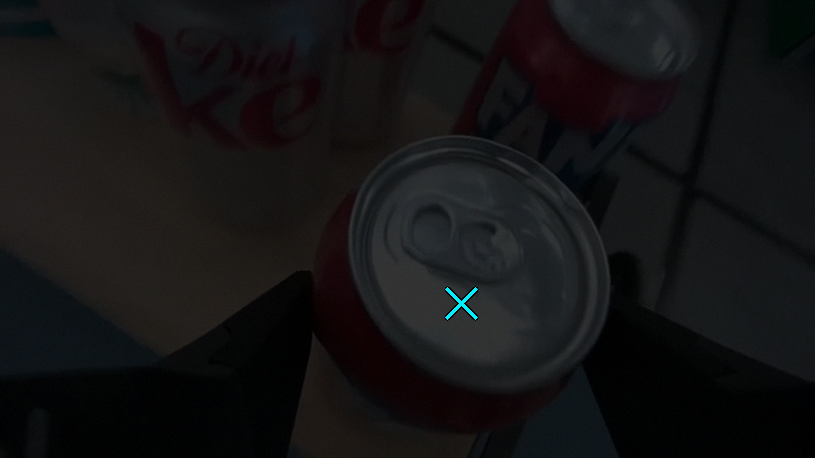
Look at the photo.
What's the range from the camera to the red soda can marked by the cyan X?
About 76 mm
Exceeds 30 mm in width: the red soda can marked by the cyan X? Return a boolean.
True
